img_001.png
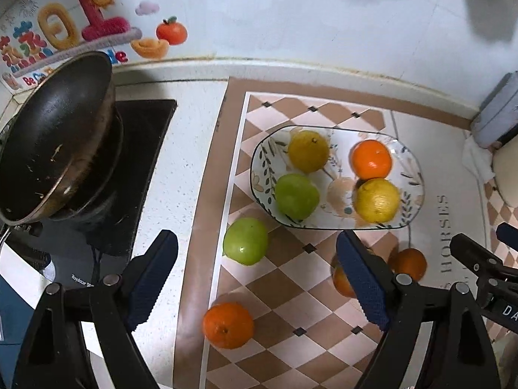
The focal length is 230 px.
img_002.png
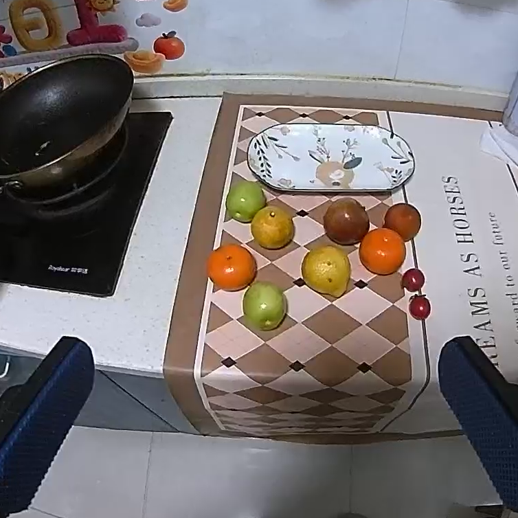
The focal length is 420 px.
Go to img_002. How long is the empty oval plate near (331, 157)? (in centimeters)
28.4 centimeters
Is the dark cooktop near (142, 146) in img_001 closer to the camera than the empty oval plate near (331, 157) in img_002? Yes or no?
yes
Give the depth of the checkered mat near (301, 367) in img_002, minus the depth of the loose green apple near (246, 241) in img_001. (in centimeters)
23.4 centimeters
